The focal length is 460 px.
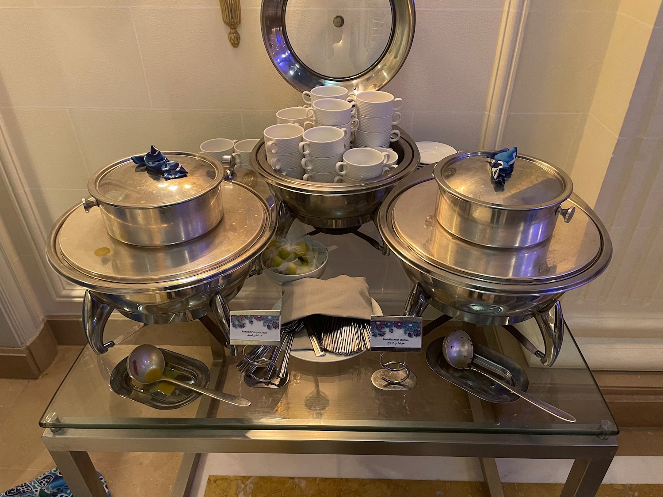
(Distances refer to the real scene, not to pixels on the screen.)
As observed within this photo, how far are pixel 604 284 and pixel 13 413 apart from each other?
1.92 m

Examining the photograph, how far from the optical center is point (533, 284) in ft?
2.25

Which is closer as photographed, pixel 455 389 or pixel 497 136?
pixel 455 389

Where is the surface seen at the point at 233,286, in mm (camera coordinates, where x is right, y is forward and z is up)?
(-176, 828, -68)

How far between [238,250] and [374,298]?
1.10 feet

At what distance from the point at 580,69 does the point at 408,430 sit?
0.94 meters

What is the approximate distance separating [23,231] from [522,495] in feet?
5.71

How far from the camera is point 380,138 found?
1027 mm

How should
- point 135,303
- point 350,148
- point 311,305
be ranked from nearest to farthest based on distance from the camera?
point 135,303, point 311,305, point 350,148

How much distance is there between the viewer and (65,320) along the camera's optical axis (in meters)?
1.69

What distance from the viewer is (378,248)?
1.15 m

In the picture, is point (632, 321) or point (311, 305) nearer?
point (311, 305)

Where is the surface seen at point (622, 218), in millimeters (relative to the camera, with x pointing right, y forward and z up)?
(766, 1209, 79)

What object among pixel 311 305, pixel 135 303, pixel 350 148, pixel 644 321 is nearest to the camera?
pixel 135 303

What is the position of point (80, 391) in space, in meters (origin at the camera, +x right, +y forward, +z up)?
(-0.47, 0.86, -0.27)

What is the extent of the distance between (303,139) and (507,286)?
0.51 m

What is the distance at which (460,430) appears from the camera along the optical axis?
0.79 metres

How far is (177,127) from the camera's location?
1.27 m

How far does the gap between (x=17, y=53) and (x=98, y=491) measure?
108 centimetres

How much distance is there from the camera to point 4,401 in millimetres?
1579

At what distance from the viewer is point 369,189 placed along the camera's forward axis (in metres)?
0.91

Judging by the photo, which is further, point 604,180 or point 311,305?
point 604,180

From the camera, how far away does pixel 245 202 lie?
0.91 metres
